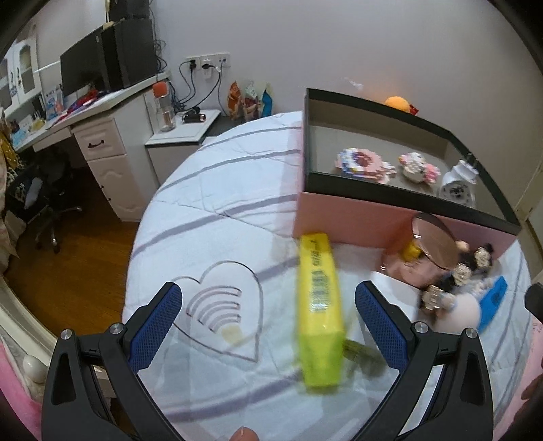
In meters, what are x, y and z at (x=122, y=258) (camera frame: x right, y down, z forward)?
(-0.793, 0.195, 0.944)

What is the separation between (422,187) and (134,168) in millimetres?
1029

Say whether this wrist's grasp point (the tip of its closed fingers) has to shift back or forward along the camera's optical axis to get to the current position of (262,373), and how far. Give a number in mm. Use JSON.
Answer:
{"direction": "back", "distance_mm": 36}

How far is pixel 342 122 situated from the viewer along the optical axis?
0.292m

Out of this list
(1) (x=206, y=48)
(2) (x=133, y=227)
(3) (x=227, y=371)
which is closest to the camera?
(3) (x=227, y=371)

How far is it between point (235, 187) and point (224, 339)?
0.435 feet

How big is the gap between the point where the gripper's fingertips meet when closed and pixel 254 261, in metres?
0.017

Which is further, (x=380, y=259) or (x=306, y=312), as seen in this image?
(x=380, y=259)

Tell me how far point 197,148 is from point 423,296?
96.0cm

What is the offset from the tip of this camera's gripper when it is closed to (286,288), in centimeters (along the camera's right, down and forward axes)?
(1.3, 0.7, 0.0)

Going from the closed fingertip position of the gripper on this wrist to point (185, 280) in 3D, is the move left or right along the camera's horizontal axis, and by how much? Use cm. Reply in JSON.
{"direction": "left", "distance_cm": 5.4}

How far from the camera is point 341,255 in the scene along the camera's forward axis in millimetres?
149

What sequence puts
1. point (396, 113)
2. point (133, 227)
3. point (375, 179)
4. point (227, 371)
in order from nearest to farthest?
1. point (227, 371)
2. point (375, 179)
3. point (396, 113)
4. point (133, 227)

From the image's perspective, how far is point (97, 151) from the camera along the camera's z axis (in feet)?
2.248

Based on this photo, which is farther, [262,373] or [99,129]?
[99,129]

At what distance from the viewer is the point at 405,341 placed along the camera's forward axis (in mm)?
57

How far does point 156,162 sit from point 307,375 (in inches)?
43.47

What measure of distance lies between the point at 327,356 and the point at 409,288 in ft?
0.227

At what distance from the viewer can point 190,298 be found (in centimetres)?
12.2

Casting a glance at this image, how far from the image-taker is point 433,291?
0.100 metres

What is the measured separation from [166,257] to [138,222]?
118.2 centimetres

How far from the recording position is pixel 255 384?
0.090 m

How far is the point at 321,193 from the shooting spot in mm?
126

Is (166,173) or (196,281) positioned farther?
(166,173)

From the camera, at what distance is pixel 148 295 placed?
0.120 meters

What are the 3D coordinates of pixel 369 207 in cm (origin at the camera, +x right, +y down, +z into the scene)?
(6.7, -1.0, 12.4)

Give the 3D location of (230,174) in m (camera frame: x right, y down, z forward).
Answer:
(-0.036, -0.049, 0.204)
